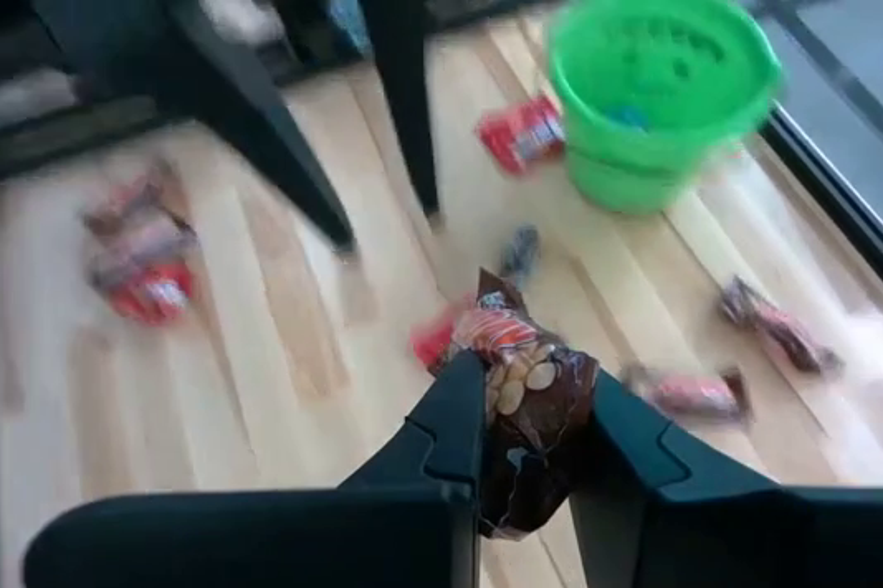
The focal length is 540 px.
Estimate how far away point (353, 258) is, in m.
0.480
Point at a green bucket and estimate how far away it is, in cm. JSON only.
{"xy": [663, 91], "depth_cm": 49.3}
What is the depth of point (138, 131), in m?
0.539
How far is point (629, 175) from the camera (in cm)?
41.7
